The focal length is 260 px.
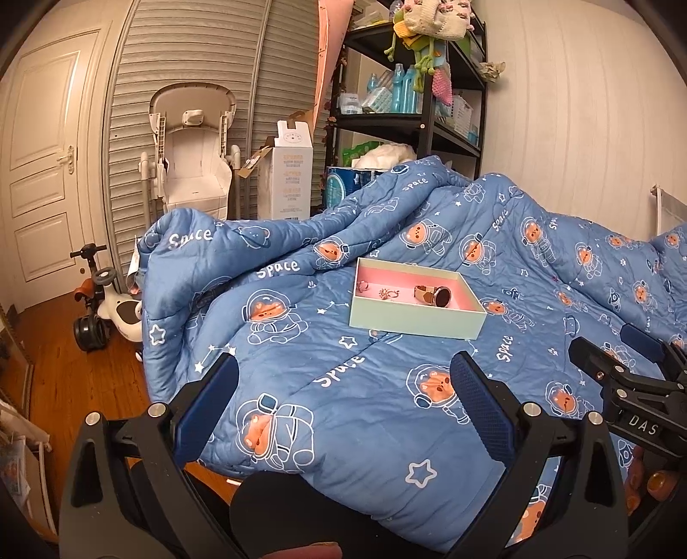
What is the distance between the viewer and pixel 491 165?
1.291 meters

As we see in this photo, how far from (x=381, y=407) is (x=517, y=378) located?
199 mm

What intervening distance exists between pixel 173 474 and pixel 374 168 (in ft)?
3.146

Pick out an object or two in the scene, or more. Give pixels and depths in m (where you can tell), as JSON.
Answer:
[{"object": "rose-gold watch", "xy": [434, 295], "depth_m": 0.423}, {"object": "pale green box", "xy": [412, 323], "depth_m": 0.354}, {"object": "blue astronaut-print quilt", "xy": [387, 409], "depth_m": 0.232}, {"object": "blue space-print quilt", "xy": [365, 430], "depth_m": 0.205}, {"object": "wooden floor", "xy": [73, 387]}, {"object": "white panelled door", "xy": [39, 164]}]

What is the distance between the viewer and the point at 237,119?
4.160ft

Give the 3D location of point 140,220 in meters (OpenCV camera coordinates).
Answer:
(-1.053, -0.295, 1.053)

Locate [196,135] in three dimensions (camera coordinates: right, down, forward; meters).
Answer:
(-0.767, -0.742, 1.080)

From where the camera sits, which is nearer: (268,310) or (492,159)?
(268,310)

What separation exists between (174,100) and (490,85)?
1.767 m

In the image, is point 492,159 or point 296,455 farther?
point 492,159

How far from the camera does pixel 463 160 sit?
1395mm

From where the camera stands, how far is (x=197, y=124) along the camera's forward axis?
1014mm

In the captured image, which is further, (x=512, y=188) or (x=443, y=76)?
(x=443, y=76)

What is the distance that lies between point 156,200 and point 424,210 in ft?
3.919

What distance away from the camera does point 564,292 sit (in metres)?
0.512

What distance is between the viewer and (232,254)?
36.1 centimetres

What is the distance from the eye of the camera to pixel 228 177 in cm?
116.4

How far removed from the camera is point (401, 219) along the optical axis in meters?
0.577
